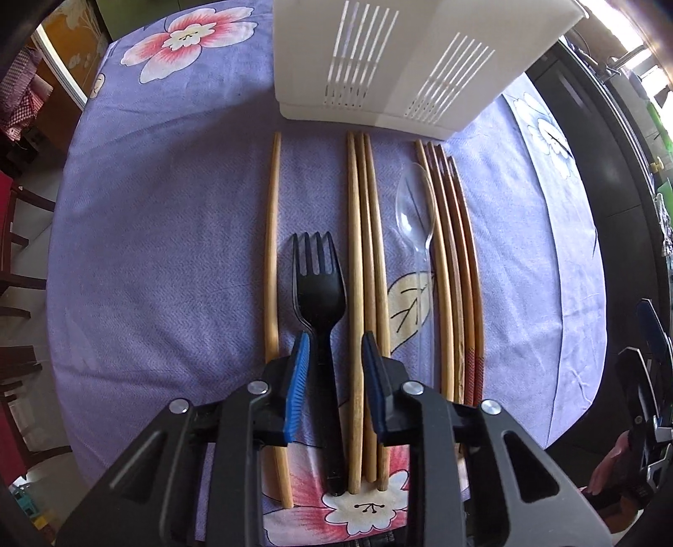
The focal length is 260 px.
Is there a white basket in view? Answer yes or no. Yes
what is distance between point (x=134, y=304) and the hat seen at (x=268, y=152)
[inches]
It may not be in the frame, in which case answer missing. missing
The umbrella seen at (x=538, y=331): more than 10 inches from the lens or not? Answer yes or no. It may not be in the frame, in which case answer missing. missing
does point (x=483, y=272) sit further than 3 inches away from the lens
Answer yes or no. Yes
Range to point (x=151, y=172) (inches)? 5.2
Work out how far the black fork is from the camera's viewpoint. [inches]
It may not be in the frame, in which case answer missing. 5.3
